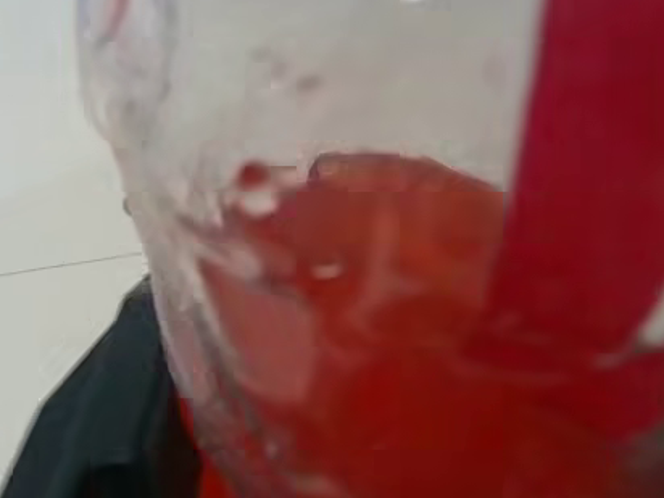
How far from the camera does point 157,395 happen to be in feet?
0.214

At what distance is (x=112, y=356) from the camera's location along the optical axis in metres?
0.069

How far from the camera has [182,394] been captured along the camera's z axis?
70mm

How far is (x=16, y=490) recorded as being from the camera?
6.1cm

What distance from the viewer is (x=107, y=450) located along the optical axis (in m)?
0.061

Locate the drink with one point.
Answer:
(394,361)

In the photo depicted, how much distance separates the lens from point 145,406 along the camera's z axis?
0.064 meters
